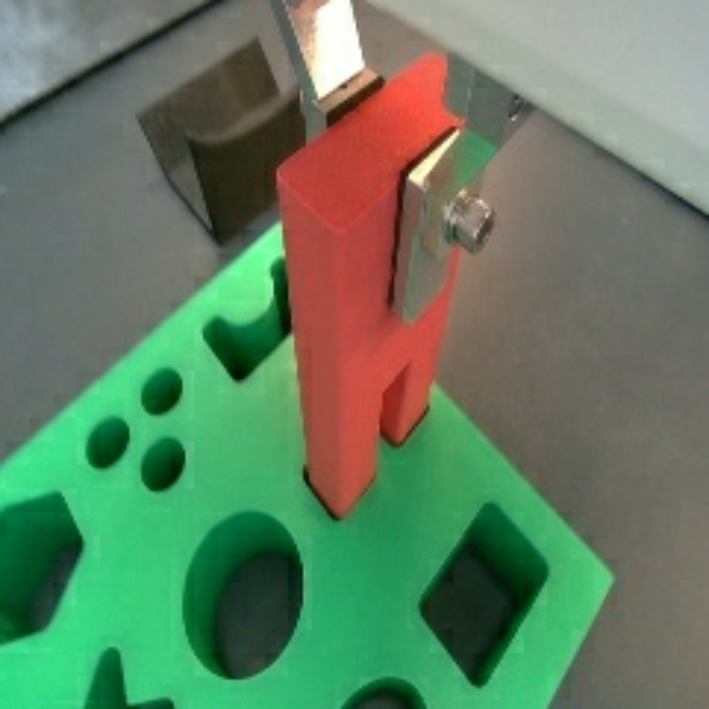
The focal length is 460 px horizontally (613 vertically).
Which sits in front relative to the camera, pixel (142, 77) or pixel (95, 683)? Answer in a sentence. Pixel (95, 683) sits closer.
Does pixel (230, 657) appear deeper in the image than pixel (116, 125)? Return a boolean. false
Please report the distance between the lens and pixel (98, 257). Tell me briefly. About 0.345 m from the camera.
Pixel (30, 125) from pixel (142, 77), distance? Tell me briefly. 0.104 m
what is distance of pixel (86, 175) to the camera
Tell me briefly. 0.383 m or so.
